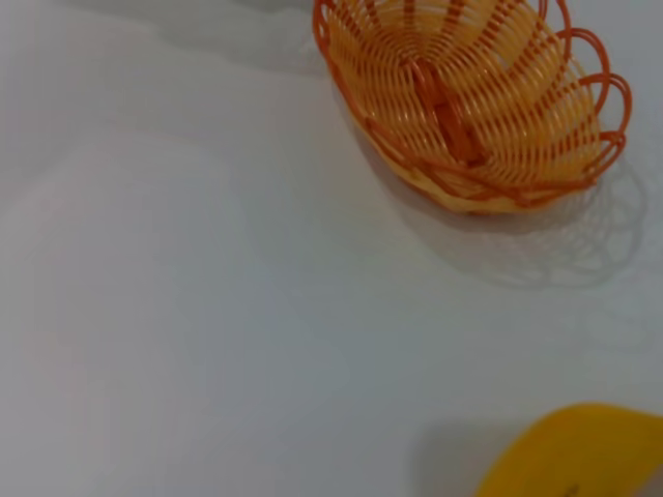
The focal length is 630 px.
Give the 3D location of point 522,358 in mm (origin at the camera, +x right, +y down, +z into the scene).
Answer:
(72, 43, 247)

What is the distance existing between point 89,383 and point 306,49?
0.701 ft

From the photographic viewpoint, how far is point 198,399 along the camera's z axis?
0.777 ft

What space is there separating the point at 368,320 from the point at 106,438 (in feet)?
0.352

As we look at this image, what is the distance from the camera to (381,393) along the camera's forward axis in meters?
0.239

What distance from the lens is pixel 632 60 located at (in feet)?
1.146

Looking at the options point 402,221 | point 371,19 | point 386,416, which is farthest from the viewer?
point 371,19

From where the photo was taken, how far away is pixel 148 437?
228 millimetres

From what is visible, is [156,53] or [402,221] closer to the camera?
[402,221]

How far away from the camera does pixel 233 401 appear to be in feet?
0.776

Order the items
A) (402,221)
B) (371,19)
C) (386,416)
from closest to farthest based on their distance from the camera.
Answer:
(386,416) < (402,221) < (371,19)

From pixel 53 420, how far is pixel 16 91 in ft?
0.620

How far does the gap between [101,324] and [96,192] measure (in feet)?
0.234

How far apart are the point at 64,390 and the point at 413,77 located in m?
0.230

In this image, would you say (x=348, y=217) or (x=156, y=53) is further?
(x=156, y=53)

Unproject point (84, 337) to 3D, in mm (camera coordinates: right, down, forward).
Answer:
(-101, 35, 251)

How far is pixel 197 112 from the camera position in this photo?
32.5 cm

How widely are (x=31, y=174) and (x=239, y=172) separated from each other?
98 millimetres

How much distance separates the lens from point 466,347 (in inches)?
9.84

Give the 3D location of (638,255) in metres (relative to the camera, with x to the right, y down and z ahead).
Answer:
(0.131, 0.002, 0.275)

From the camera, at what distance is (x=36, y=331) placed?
25.2 cm

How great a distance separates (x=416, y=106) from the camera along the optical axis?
12.85 inches
